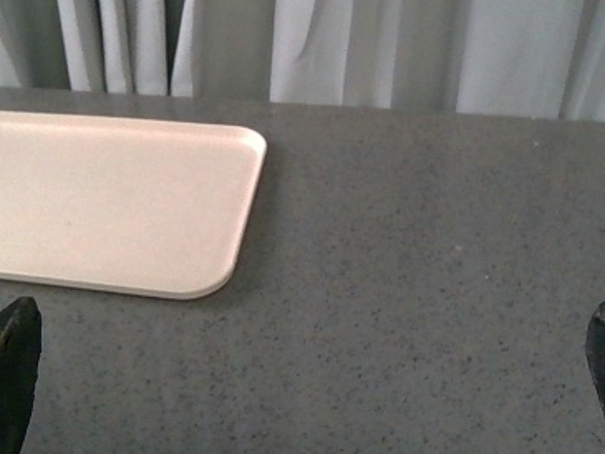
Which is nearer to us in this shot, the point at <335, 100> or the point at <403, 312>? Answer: The point at <403, 312>.
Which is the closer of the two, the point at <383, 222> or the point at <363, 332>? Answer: The point at <363, 332>.
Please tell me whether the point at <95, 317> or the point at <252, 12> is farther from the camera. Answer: The point at <252, 12>.
